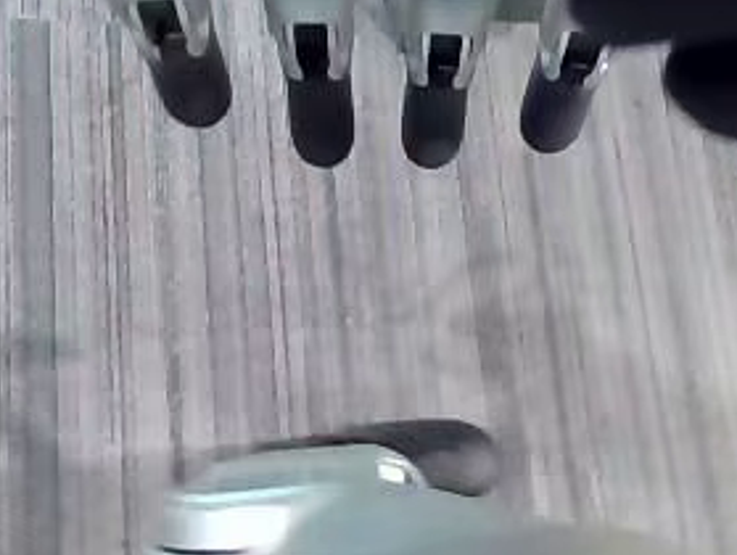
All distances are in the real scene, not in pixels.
I want to know how far the spot at pixel (672, 490) is from the spot at pixel (571, 447).
3.4 inches.
Estimate, in the real 3D scene, the distance from the spot at pixel (11, 231) to the spot at pixel (51, 384).
4.8 inches.
Quick one: depth of the spot at pixel (83, 215)?
25.3 inches.
